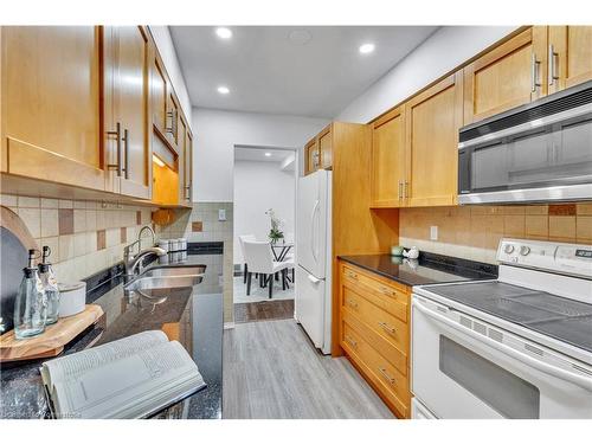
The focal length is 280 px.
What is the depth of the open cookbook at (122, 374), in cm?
57.0
